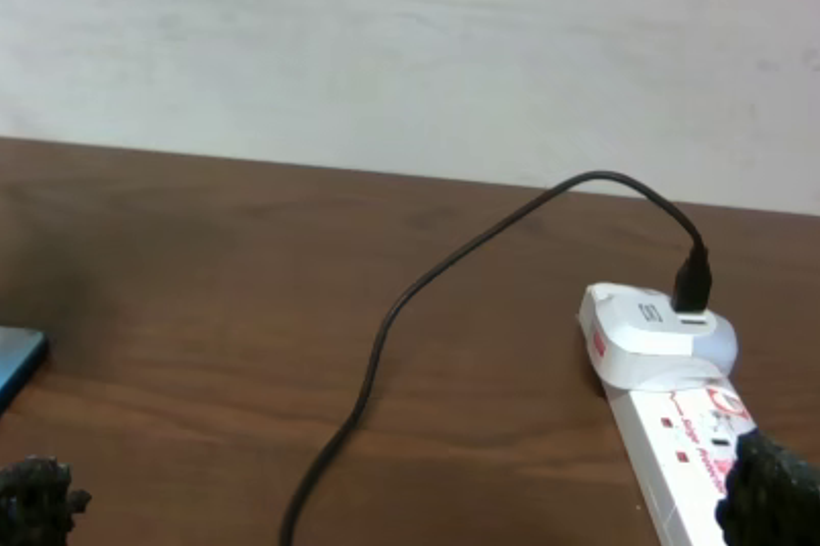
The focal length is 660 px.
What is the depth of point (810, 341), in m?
0.428
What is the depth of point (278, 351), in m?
0.383
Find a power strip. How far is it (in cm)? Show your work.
Location: (661, 353)
Edge pixels: (631, 461), (749, 416)
Apparent size = sqrt((749 - 631)^2 + (461 - 416)^2) = 126 px
Physical size: about 6.1 cm
Depth = focal length * physical size / apparent size = 660 * 6.1 / 126 = 32.0 cm
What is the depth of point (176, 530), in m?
0.277
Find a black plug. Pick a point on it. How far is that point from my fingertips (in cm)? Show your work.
Where the fingertips would meet: pixel (375, 514), depth: about 9.5 cm
Black plug: pixel (694, 278), depth: about 36.3 cm
Forward = object depth - fingertip depth = 36.3 - 9.5 = 26.8 cm
Right of the fingertips: about 17.5 cm
Down from the fingertips: about -3.1 cm
Straight-line distance = sqrt(forward^2 + right^2 + down^2) = sqrt(26.8^2 + 17.5^2 + (-3.1)^2) = 32.2 cm
